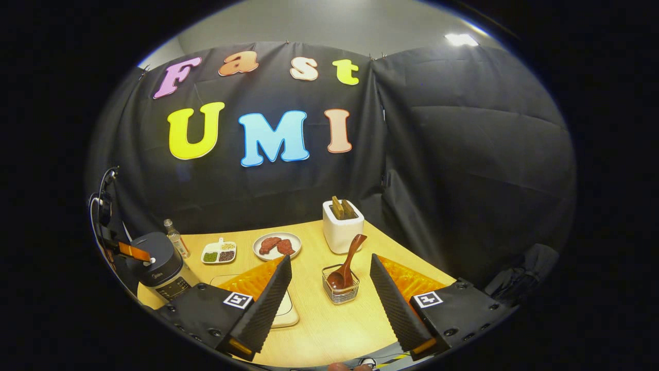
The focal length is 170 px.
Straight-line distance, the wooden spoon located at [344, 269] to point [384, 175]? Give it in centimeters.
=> 93.7 centimeters.
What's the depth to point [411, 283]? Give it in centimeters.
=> 8.3 centimeters.
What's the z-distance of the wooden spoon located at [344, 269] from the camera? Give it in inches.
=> 14.6 inches.
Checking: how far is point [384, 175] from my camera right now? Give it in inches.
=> 45.7 inches.
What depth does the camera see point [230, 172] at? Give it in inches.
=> 27.8 inches.
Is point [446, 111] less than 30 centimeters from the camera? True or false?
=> False.
